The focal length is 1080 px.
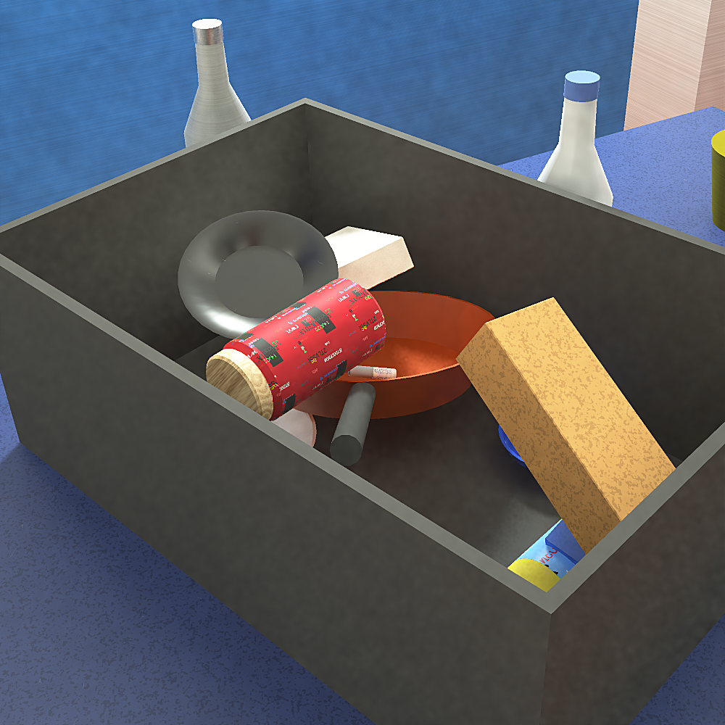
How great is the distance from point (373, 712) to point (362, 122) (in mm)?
580

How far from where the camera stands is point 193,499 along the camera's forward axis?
0.812m

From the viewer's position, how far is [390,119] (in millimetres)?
1610

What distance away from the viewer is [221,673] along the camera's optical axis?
2.648 ft

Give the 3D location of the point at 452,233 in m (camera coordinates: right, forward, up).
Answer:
(0.088, 1.055, 0.126)

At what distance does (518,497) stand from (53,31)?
2.685 feet

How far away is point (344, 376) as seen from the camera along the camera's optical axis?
1005 millimetres

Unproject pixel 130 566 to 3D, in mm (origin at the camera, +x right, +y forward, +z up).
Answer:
(-193, 898, -170)

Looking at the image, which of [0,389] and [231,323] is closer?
[231,323]

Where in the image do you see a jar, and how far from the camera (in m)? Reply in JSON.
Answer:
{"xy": [300, 349], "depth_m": 0.827}

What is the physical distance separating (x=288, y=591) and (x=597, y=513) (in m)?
0.225

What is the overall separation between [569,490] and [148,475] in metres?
0.328

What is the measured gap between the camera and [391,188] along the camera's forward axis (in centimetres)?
108.8

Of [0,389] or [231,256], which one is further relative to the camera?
[0,389]

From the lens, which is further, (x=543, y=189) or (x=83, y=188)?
(x=83, y=188)

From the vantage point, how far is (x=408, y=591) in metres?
0.653

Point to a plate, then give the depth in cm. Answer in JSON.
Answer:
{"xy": [252, 269], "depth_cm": 96.7}

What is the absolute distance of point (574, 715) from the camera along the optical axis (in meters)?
0.660

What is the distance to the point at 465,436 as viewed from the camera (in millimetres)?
1016
